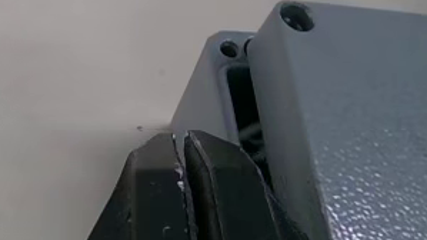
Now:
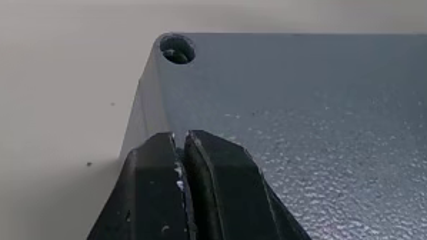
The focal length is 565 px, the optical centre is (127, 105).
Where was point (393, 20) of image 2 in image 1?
out of view
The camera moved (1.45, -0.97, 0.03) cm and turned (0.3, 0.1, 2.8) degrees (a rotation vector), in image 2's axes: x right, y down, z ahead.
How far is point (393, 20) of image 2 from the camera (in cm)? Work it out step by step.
Same point in image 1: out of view, so can't triangulate
Estimated depth ≈ 21.2 cm
